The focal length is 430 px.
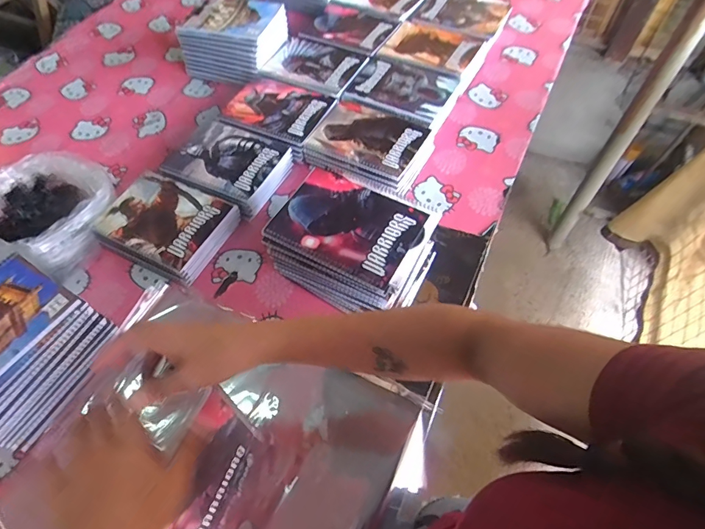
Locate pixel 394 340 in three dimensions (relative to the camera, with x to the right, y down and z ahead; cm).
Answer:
(3.9, 7.1, 41.1)

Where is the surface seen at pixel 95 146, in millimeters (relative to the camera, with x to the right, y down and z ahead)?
(-555, -255, 902)

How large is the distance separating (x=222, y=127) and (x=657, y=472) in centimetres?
84.6

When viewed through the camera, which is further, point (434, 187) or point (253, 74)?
point (253, 74)

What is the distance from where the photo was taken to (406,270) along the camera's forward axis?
0.614 m

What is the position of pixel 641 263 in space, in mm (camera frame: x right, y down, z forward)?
(1232, -4, 1934)

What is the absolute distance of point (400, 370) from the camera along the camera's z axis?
430mm

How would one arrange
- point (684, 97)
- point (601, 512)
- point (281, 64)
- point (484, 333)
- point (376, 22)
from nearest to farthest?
point (601, 512) → point (484, 333) → point (281, 64) → point (376, 22) → point (684, 97)

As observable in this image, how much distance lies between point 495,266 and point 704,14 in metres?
1.033

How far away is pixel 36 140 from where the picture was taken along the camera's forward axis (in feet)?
3.087

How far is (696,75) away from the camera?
211.8cm

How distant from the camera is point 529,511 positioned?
25.7cm

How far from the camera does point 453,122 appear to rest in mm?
960

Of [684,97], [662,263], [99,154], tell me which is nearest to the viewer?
[99,154]

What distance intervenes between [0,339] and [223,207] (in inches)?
14.42

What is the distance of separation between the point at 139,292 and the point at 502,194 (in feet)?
2.220

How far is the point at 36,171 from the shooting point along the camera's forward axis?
2.659 ft

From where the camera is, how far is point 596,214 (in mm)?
1823

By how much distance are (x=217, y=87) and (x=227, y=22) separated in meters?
0.141

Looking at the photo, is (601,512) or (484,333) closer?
(601,512)

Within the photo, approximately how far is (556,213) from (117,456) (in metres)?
2.229

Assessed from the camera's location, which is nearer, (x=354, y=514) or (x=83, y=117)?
(x=354, y=514)

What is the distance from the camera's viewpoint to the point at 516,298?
1880 millimetres
